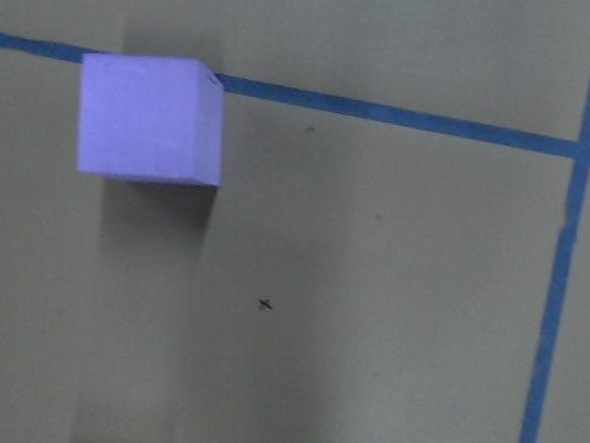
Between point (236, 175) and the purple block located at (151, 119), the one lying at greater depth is point (236, 175).
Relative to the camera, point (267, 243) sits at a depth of 14.8 in.
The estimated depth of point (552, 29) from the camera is 14.2 in.
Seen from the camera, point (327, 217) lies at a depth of 14.7 in.
